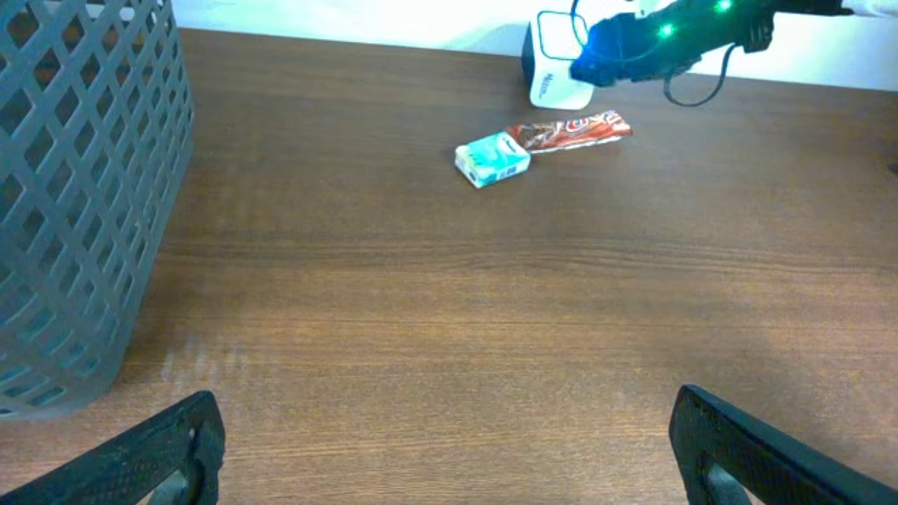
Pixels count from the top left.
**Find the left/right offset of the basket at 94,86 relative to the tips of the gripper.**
Left 21.9 centimetres.

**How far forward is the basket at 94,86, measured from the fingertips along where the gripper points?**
22.3 centimetres.

